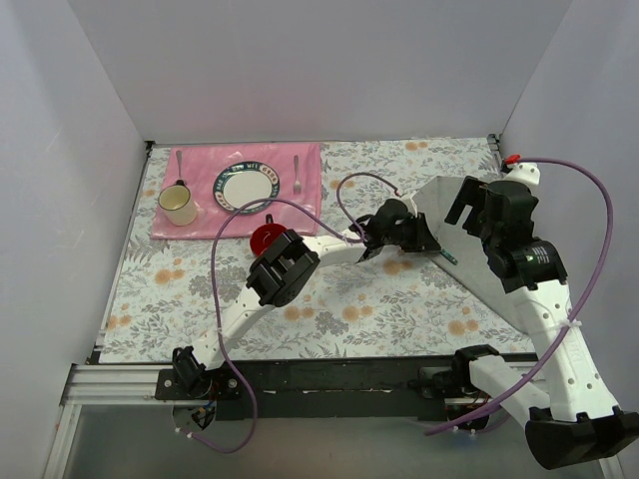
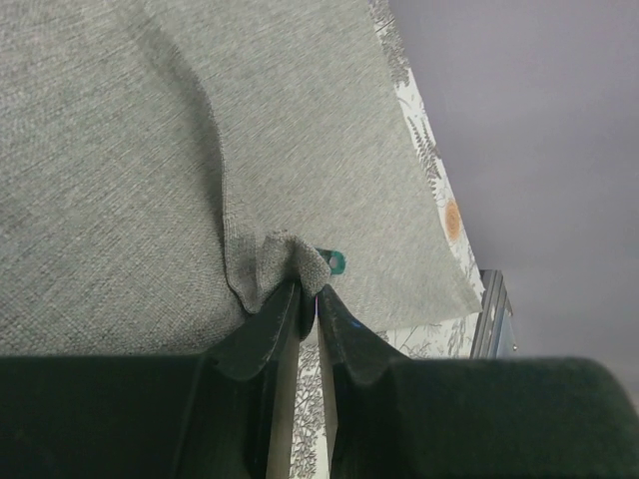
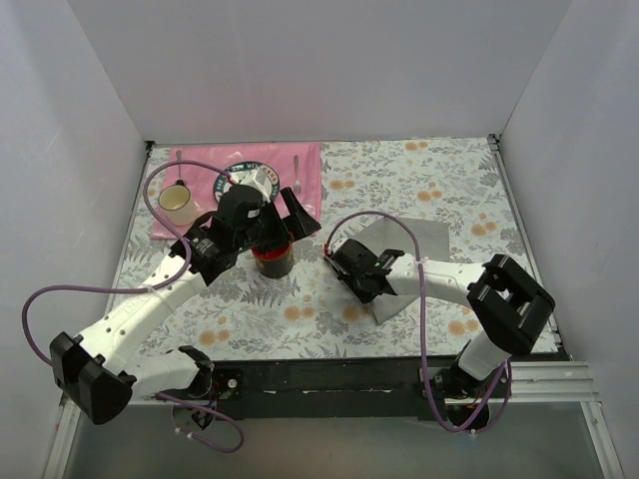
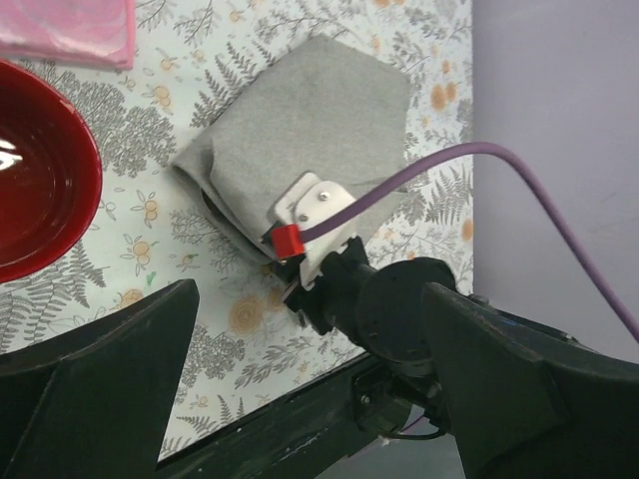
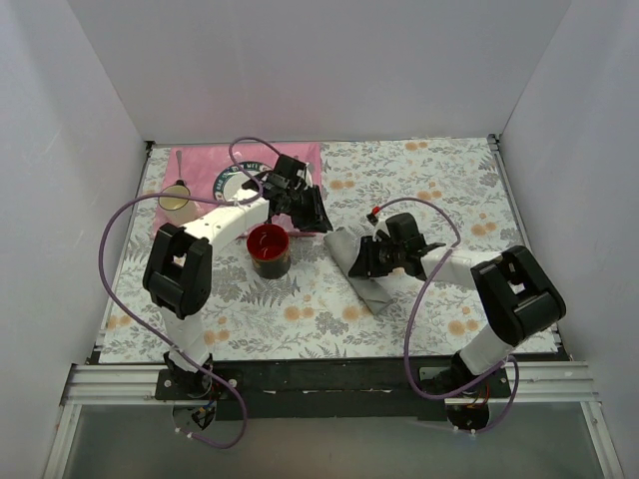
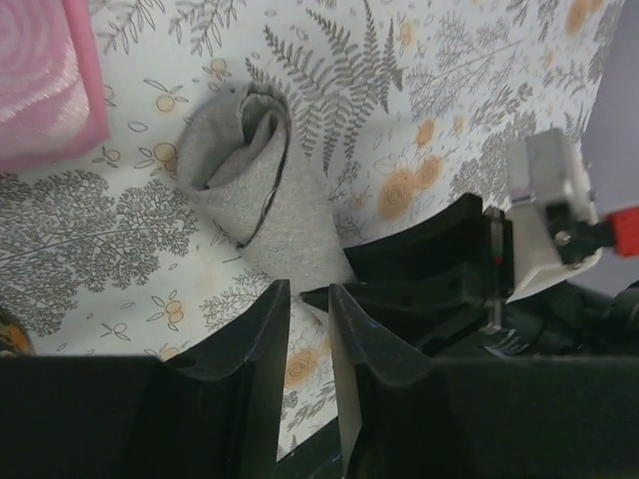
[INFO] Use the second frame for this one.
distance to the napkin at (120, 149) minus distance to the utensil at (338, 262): -0.08 meters
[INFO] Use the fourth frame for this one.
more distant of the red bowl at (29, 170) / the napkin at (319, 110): the napkin
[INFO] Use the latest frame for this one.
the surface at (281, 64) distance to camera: 0.22 meters
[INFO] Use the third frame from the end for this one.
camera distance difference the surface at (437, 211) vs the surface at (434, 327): 0.49 meters
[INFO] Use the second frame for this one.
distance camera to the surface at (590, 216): 0.38 meters
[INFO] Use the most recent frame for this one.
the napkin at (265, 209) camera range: 0.21 meters
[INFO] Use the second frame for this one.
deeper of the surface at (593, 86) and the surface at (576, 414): the surface at (593, 86)
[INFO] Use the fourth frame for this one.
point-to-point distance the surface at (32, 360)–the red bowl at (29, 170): 0.24 meters
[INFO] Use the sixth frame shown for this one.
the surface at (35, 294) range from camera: 0.19 meters
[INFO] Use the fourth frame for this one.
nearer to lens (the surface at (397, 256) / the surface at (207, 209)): the surface at (207, 209)
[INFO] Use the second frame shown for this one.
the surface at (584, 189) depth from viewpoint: 0.37 meters
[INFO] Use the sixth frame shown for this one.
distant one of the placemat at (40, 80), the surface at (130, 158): the surface at (130, 158)
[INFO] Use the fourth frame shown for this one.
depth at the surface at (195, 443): 0.38 meters
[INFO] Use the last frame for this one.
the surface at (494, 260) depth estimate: 0.21 meters
